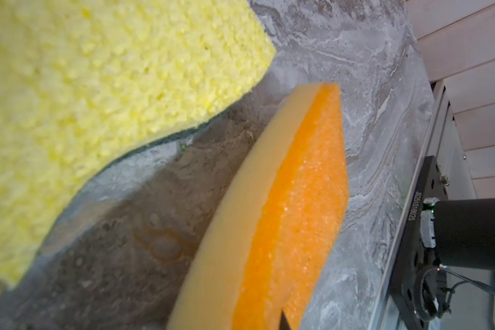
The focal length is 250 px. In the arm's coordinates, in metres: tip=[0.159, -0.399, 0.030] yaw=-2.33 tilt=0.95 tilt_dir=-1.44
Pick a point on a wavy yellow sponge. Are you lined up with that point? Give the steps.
Wavy yellow sponge: pixel (73, 49)
Spot straight below the gripper: (229, 305)
Error right in the picture ≈ -0.065 m
Error up in the picture ≈ 0.069 m
Picture right, in the arm's axes = (cos(yaw), sin(yaw)) = (cos(-2.33), sin(-2.33)) = (-0.688, -0.725)
Picture up, in the arm's axes = (-sin(yaw), cos(yaw)) = (0.725, -0.688)
Move = error right * picture right + error up * picture up = -0.065 * (-0.688, -0.725) + 0.069 * (0.725, -0.688) = (0.095, 0.000) m
New position = tip + move = (0.159, -0.399) + (0.095, 0.000) = (0.254, -0.399) m
Length of the move = sqrt(0.095^2 + 0.000^2) = 0.095 m
Lined up (within 0.02 m)? 0.095 >= 0.02, so no
